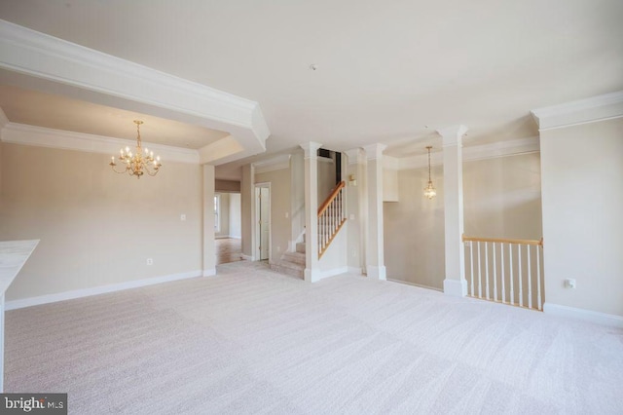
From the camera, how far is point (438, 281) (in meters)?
6.25

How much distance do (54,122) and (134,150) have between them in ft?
4.21

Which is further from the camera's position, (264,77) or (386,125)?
(386,125)

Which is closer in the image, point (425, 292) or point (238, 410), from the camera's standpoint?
point (238, 410)

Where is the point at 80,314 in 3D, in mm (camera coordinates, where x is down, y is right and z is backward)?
(1425, -3091, -3637)

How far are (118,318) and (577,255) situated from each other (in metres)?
5.84

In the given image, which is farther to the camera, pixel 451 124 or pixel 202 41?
pixel 451 124

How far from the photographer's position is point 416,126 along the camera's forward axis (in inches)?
165

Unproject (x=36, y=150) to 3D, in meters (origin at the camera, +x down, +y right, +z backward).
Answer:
(-0.86, -4.15, -4.11)

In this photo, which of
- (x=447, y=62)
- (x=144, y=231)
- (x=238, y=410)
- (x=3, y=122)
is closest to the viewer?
(x=238, y=410)

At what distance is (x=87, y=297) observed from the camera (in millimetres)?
4344

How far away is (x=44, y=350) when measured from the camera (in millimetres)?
2695

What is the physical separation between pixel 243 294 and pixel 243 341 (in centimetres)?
161

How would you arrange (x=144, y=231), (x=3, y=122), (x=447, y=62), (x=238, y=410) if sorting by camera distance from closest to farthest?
(x=238, y=410)
(x=447, y=62)
(x=3, y=122)
(x=144, y=231)

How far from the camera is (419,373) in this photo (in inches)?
88.0

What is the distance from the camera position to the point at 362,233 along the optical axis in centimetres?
588

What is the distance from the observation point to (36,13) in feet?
5.82

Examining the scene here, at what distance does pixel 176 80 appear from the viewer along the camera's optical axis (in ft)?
8.72

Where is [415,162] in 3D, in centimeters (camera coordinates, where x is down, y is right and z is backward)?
(-109, 249, -654)

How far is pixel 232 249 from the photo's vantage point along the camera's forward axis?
9.66 metres

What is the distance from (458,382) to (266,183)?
20.0 feet

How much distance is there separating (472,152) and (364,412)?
211 inches

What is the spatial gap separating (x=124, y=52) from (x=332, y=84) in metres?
1.83
